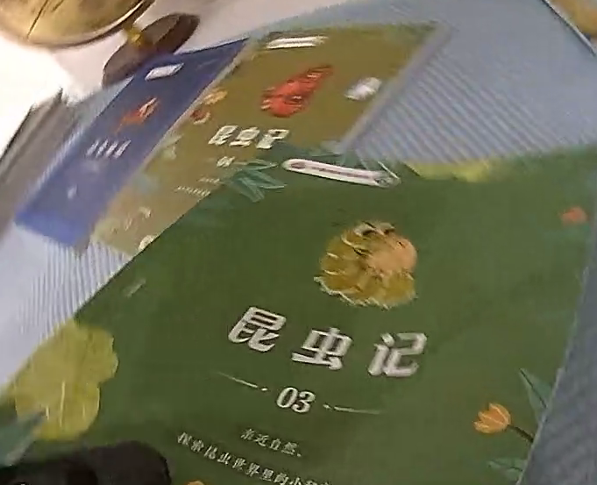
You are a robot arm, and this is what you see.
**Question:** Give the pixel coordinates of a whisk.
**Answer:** I don't see a whisk.

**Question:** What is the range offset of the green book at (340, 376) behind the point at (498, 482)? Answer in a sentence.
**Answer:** My estimate is 4.4 cm.

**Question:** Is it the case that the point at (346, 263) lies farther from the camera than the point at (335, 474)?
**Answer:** Yes

